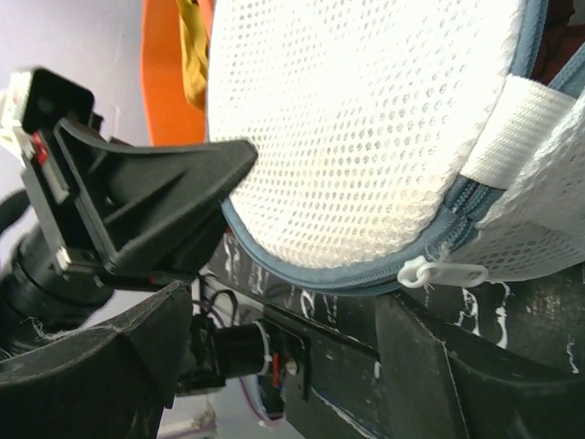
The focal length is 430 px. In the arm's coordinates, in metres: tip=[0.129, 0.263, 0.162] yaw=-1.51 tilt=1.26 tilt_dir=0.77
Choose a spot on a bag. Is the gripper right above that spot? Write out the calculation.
Bag: at (453, 173)
Where the gripper would land: (307, 291)
Gap right in the image ≈ 0.058 m
Gap up in the image ≈ 0.038 m
Image right, in the arm's axes = (cos(yaw), sin(yaw)) = (cos(-1.51), sin(-1.51)) = (0.061, -0.998)
Image up, in the arm's axes = (-sin(yaw), cos(yaw)) = (0.998, 0.061)
Move = gap right * image right + gap up * image up = 0.058 * (0.061, -0.998) + 0.038 * (0.998, 0.061) = (0.041, -0.056) m
New position = tip + move = (0.129, 0.263) + (0.041, -0.056) = (0.170, 0.207) m
Length of the move = sqrt(0.041^2 + (-0.056)^2) = 0.069 m
Lined up (within 0.02 m)? 0.069 >= 0.02, so no
